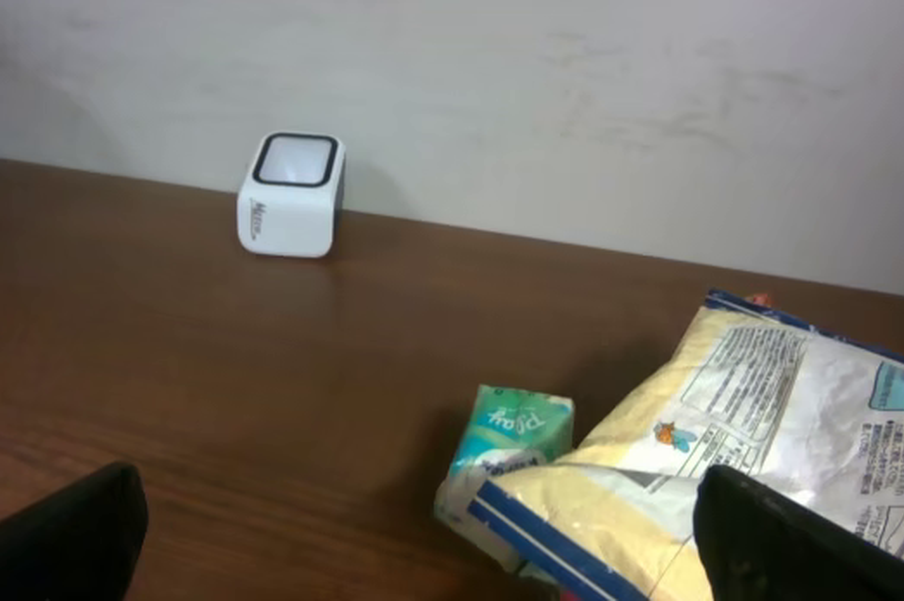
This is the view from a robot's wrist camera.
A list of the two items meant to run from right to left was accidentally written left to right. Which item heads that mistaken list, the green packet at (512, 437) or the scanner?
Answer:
the scanner
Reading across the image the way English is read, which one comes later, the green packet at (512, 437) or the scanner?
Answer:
the green packet
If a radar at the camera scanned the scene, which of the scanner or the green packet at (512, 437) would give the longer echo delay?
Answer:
the scanner
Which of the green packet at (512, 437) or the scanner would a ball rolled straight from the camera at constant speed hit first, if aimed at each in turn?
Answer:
the green packet
